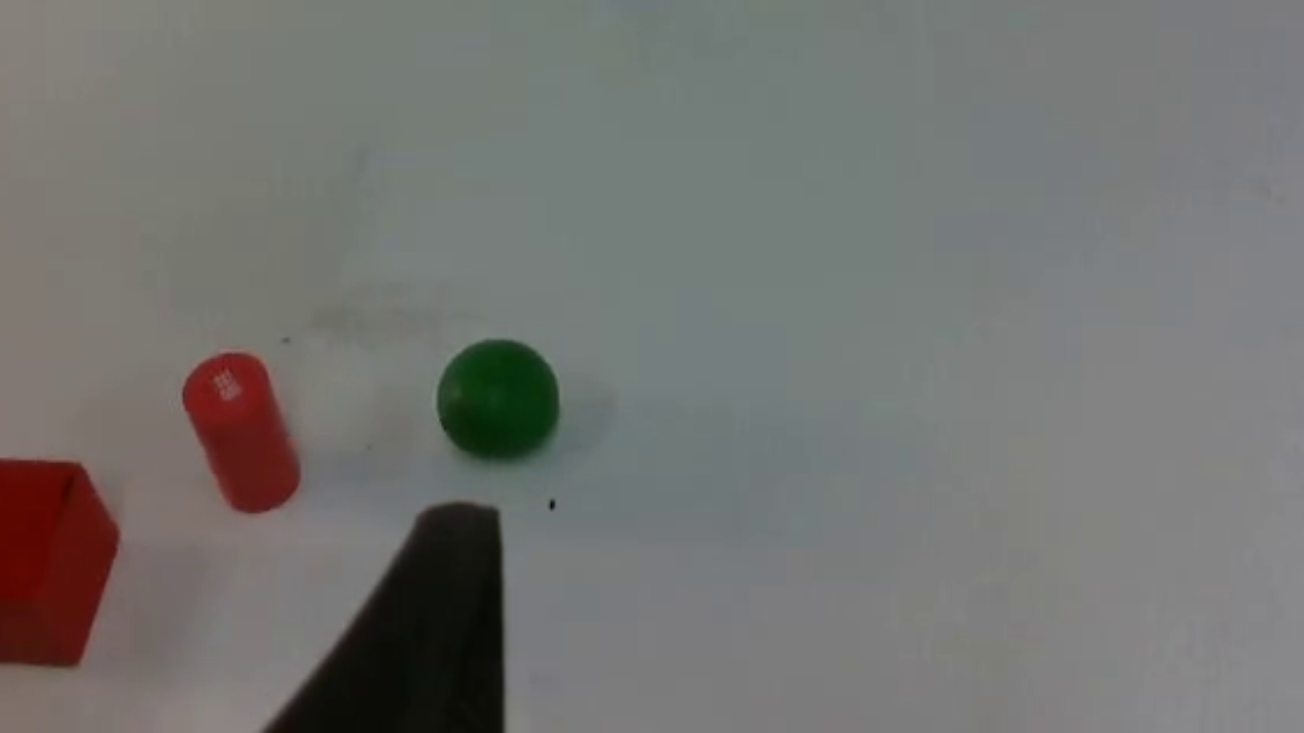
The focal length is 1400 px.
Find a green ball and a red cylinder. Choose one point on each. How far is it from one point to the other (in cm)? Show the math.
Green ball: at (500, 387), depth ≈ 49.3 cm
Red cylinder: at (232, 408), depth ≈ 46.6 cm
Difference in the image plane ≈ 8.7 cm
Depth difference = 49.3 - 46.6 = 2.7 cm
Straight-line distance = sqrt(difference in the image plane^2 + depth difference^2) = sqrt(8.7^2 + 2.7^2) = 9.1 cm
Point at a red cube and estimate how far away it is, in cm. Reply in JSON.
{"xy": [12, 542], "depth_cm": 44.3}
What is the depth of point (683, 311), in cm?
56.1
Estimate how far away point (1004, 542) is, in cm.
48.7
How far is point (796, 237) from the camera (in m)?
0.585
